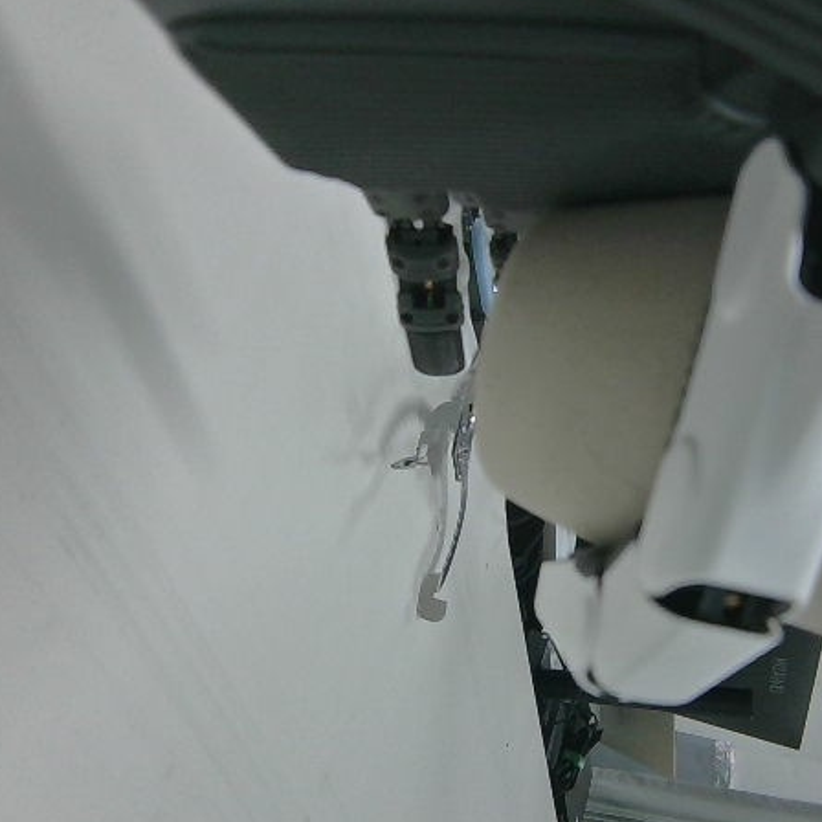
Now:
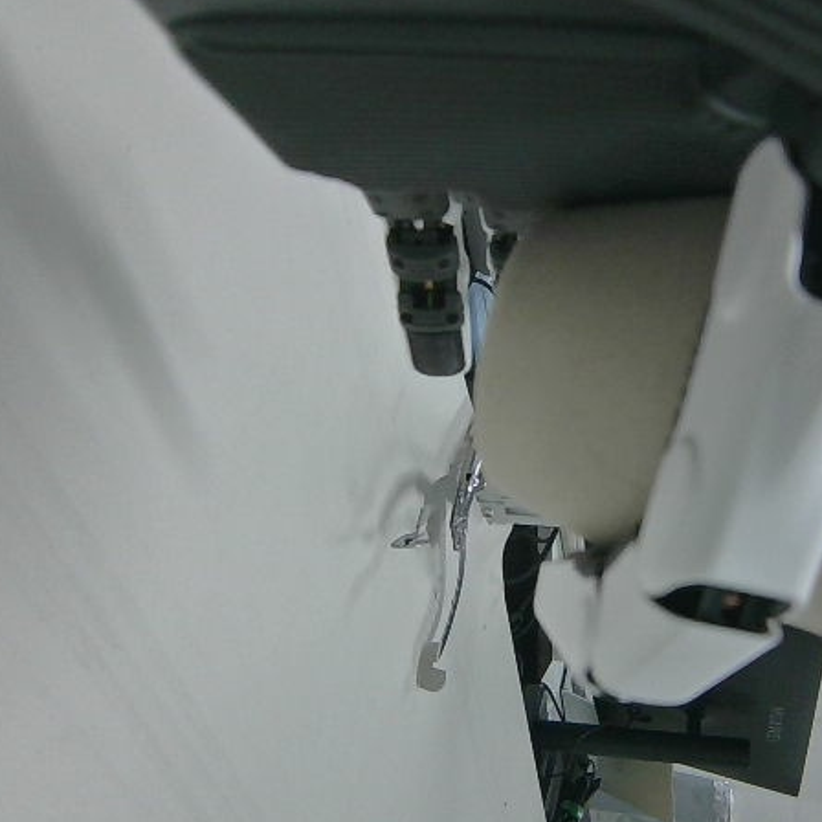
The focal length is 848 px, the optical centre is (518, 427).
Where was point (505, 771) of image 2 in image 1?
[506, 712]
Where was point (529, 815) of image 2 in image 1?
[530, 759]
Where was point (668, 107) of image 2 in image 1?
on the gripper
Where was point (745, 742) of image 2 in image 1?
[748, 691]
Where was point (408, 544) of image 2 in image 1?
[408, 465]
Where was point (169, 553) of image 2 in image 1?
[159, 447]
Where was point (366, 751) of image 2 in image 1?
[365, 675]
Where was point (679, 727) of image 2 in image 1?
hidden
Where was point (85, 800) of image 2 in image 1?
[72, 691]
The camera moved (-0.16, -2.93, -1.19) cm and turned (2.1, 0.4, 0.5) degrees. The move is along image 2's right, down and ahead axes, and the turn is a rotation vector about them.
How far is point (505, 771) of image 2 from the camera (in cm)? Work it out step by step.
In image 1: (506, 712)
Lens distortion: small
Without the rotation = (506, 712) rotated by (-2.1, -0.4, -0.5) degrees = (503, 747)
Parallax in y = 747 − 771 = -24 px
Pixels from centre = 747 − 427 = 320 px
Depth = (focal length × move down − pixels from centre × move ahead) / parallax = (848 × (-2.93) − 320 × (-1.19)) / (-24) = (-2484.64 − (-380.8)) / (-24) = -2103.84 / (-24) = 87.7 cm
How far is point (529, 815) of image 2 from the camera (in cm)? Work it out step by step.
In image 1: (530, 759)
Lens distortion: small
Without the rotation = (530, 759) rotated by (-2.1, -0.4, -0.5) degrees = (527, 795)
Parallax in y = 795 − 815 = -20 px
Pixels from centre = 795 − 427 = 368 px
Depth = (focal length × move down − pixels from centre × move ahead) / parallax = (848 × (-2.93) − 368 × (-1.19)) / (-20) = (-2484.64 − (-437.92)) / (-20) = -2046.72 / (-20) = 102.3 cm
